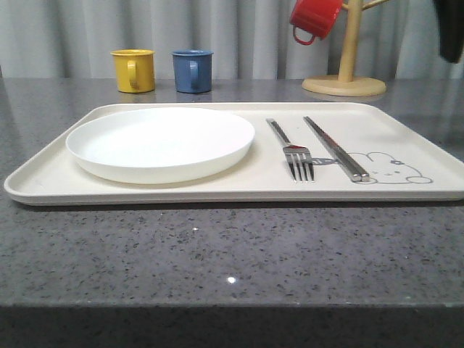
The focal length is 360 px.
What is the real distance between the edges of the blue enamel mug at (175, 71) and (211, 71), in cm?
6.4
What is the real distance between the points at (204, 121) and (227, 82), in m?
0.36
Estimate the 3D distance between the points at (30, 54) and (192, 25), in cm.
34.9
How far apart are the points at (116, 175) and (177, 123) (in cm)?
17.1
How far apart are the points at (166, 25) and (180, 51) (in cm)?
5.7
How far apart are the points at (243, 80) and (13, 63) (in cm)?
49.9
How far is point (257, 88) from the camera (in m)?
0.78
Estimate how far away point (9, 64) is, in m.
0.77
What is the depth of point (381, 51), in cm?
79.6
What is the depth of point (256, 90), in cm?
78.1
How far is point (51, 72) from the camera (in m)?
0.77
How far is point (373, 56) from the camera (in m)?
0.78
